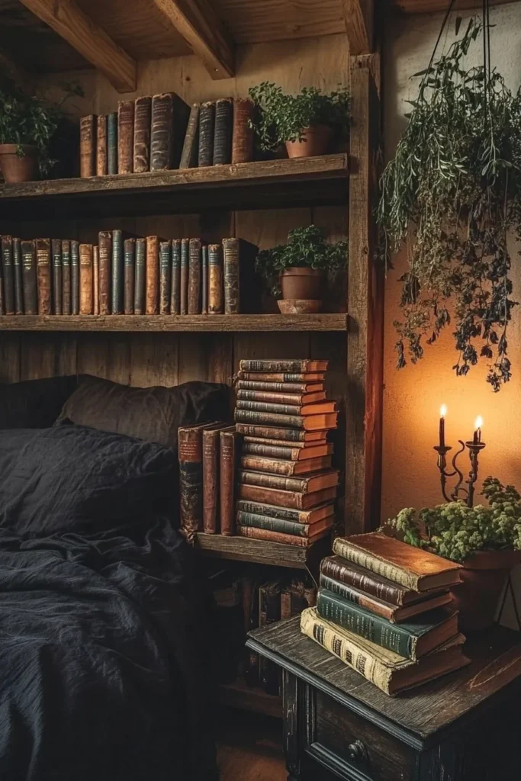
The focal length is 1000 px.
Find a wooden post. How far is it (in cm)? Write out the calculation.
Pixel: (365, 308)
Edge pixels: (361, 531), (365, 59)
Size in the image = √((365 - 361)² + (531 - 59)²) = 472 px
Physical size ≈ 105.7 cm
Distance from the camera = focal length × physical size / size in the image = 1000 × 105.7 / 472 = 223.9 cm
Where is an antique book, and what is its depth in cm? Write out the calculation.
Pixel: (381, 657)
Edge pixels: (301, 629), (467, 663)
Size in the image = √((467 - 301)² + (663 - 629)²) = 169 px
Physical size ≈ 30.4 cm
Distance from the camera = focal length × physical size / size in the image = 1000 × 30.4 / 169 = 179.9 cm
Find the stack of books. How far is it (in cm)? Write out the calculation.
Pixel: (285, 451)
Edge pixels: (282, 361), (288, 544)
Size in the image = √((288 - 282)² + (544 - 361)²) = 183 px
Physical size ≈ 41.0 cm
Distance from the camera = focal length × physical size / size in the image = 1000 × 41.0 / 183 = 224.0 cm
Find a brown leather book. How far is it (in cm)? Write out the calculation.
Pixel: (398, 561)
Edge pixels: (334, 541), (459, 580)
Size in the image = √((459 - 334)² + (580 - 541)²) = 131 px
Physical size ≈ 24.1 cm
Distance from the camera = focal length × physical size / size in the image = 1000 × 24.1 / 131 = 184.0 cm
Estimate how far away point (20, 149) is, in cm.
244.3
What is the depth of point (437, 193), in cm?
206.4
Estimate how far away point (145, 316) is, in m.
2.367
